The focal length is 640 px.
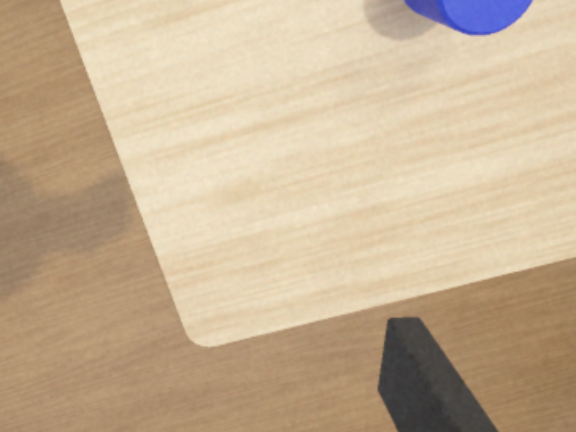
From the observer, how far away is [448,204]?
26.8 cm

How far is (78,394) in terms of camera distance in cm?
28.7

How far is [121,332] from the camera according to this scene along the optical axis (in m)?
0.28

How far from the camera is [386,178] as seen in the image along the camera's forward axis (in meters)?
0.26

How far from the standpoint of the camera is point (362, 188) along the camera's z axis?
0.851 feet

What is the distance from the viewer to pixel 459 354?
0.999 feet

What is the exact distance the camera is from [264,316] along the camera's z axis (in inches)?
11.01

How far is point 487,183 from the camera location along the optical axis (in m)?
0.27

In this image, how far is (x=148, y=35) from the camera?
0.22 metres
